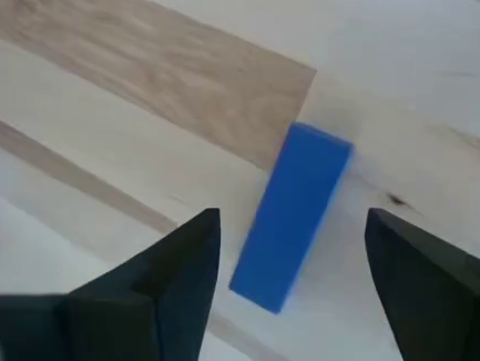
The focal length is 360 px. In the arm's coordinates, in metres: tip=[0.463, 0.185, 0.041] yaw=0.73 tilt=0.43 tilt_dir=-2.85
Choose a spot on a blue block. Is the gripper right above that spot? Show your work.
Blue block: at (314, 156)
Spot straight below the gripper: (317, 203)
Offset right in the image: about -0.002 m
Offset up in the image: about 0.018 m
Image right, in the arm's axes = (cos(yaw), sin(yaw)) = (cos(0.73), sin(0.73)) = (0.745, 0.667)
Image up, in the arm's axes = (-sin(yaw), cos(yaw)) = (-0.667, 0.745)
Move = offset right * image right + offset up * image up = -0.002 * (0.745, 0.667) + 0.018 * (-0.667, 0.745) = (-0.013, 0.012) m
Goal = tip + move = (0.463, 0.185) + (-0.013, 0.012) = (0.450, 0.197) m
Length of the move = sqrt((-0.013)^2 + 0.012^2) = 0.018 m
Lined up (within 0.02 m)? 0.018 < 0.02, so yes
